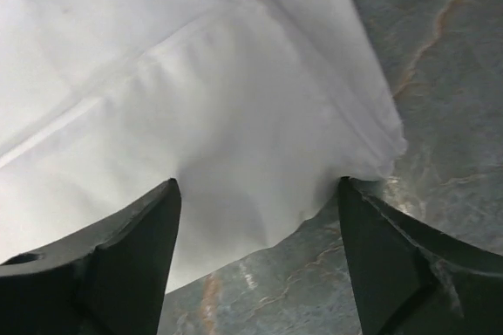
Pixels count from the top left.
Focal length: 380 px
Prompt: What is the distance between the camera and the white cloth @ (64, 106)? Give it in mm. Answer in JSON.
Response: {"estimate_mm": 158}

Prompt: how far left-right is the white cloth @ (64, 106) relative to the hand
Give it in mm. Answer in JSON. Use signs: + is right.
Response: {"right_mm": -82}

